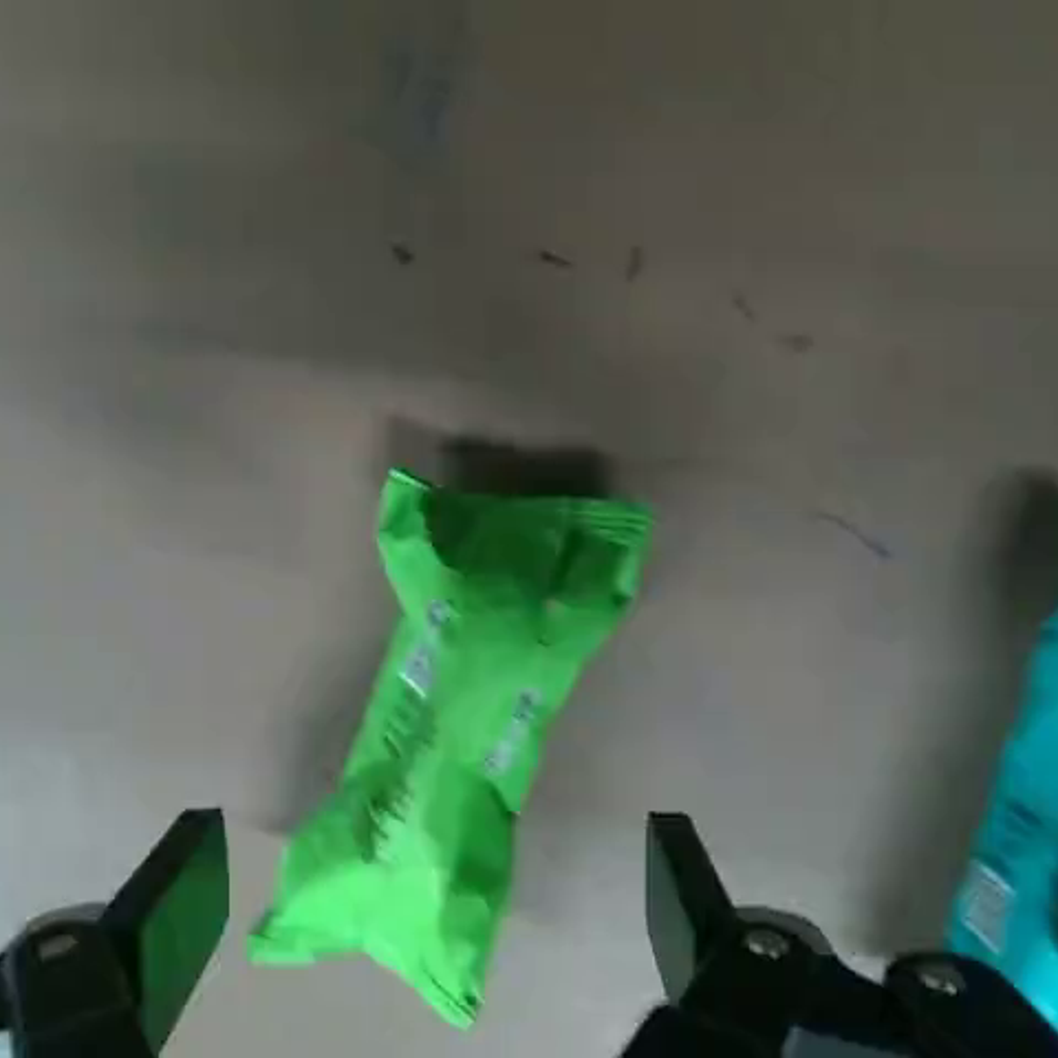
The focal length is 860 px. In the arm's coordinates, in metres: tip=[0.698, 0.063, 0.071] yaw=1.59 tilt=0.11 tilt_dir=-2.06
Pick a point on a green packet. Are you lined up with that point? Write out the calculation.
Green packet: at (512, 585)
Spot straight below the gripper: (454, 797)
Gap right in the picture ≈ 0.012 m
Gap up in the picture ≈ 0.042 m
Picture right, in the arm's axes = (cos(yaw), sin(yaw)) = (cos(1.59), sin(1.59)) = (-0.019, 1.000)
Picture up, in the arm's axes = (-sin(yaw), cos(yaw)) = (-1.000, -0.019)
Move = gap right × picture right + gap up × picture up = 0.012 × (-0.019, 1.000) + 0.042 × (-1.000, -0.019) = (-0.042, 0.011) m
Target = tip + move = (0.698, 0.063) + (-0.042, 0.011) = (0.656, 0.074) m
Length of the move = √((-0.042)² + 0.011²) = 0.043 m
Lined up (within 0.02 m)? 0.043 ≥ 0.02, so no
